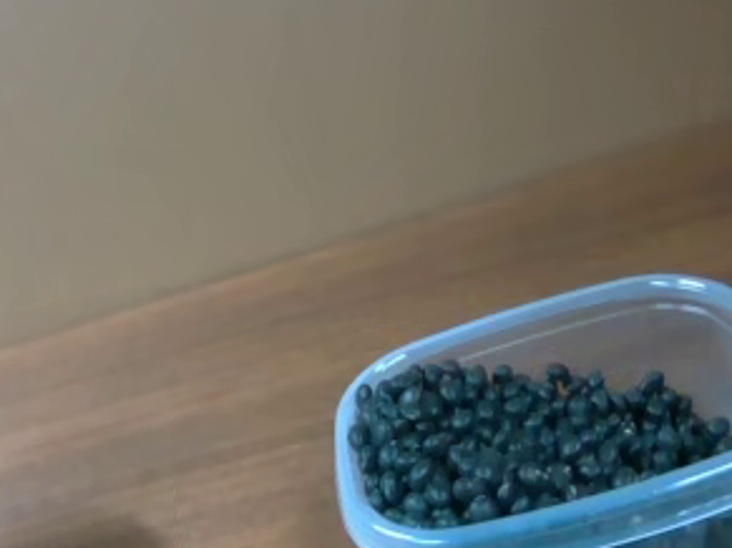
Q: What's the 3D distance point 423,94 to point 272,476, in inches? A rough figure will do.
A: 12 inches
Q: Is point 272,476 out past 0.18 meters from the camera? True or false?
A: True
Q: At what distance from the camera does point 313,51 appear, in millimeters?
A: 571 millimeters
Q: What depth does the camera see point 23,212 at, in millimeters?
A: 613 millimeters
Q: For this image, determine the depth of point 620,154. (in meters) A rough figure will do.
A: 0.63 meters
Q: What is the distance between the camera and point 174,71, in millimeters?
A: 570 millimeters
